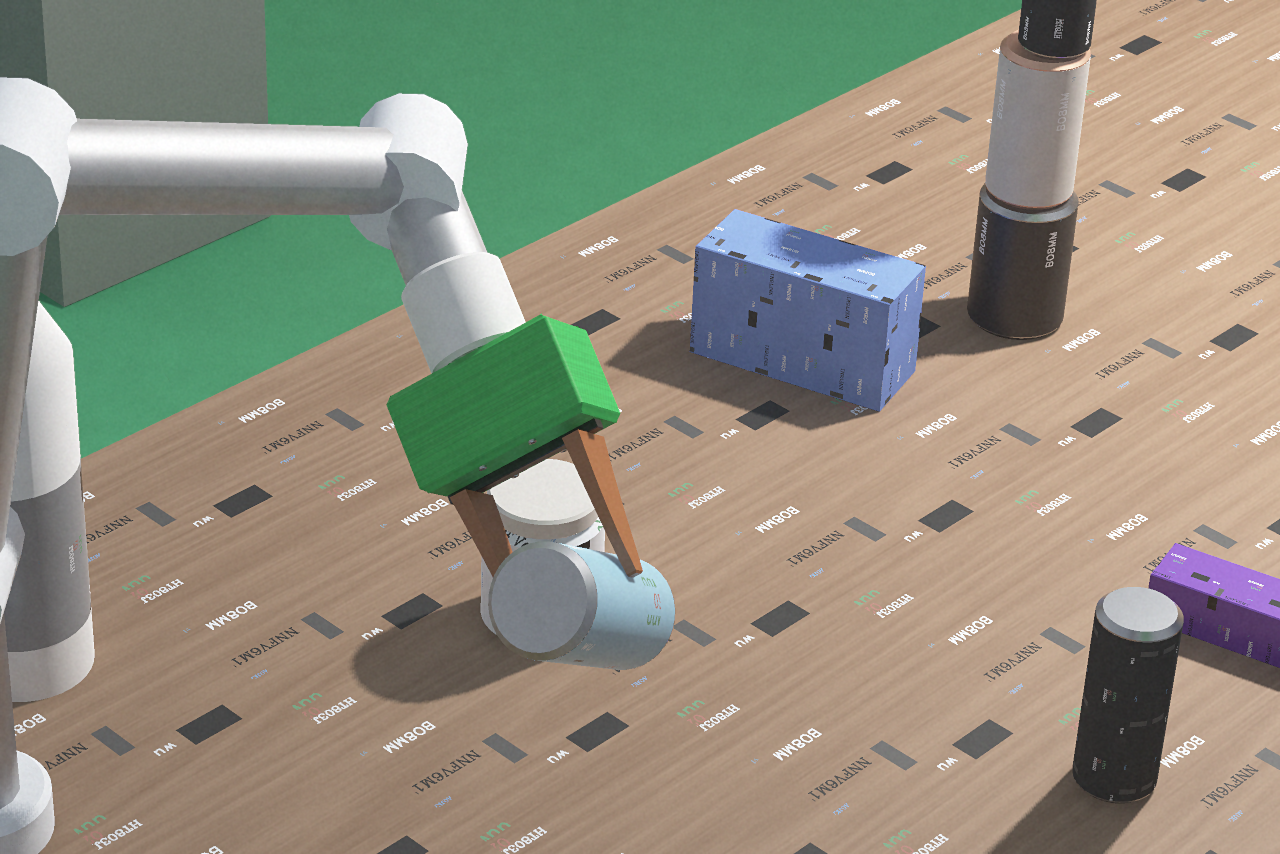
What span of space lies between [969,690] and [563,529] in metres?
0.285

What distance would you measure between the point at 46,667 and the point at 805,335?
63.0cm

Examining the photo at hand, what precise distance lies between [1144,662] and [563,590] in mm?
384

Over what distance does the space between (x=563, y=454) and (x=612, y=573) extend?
1.642ft

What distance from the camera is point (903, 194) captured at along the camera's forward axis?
2617mm

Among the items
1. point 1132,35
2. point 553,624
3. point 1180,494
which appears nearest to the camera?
point 553,624

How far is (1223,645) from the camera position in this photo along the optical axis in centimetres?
212.3

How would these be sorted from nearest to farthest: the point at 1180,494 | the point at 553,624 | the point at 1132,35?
1. the point at 553,624
2. the point at 1180,494
3. the point at 1132,35

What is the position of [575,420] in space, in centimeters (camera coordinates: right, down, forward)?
(-3.7, -0.4, 182.0)

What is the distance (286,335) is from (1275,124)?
1316 millimetres

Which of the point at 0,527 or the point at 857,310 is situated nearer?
the point at 0,527

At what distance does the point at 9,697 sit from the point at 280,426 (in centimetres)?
47.6

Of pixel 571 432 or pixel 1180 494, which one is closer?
pixel 571 432

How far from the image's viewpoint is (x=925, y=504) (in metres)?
2.251

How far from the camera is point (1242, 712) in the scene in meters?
2.069

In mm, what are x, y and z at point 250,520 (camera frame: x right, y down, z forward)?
(-268, 64, 2204)

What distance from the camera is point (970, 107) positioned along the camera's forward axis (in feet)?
9.015

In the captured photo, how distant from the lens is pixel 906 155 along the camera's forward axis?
267.3 centimetres

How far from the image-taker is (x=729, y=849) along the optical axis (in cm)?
194.0

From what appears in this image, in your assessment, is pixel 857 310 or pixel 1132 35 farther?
pixel 1132 35

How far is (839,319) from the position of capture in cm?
232.3

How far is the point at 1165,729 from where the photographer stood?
77.66 inches

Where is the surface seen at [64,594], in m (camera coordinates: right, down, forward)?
(-0.360, 0.105, 2.003)
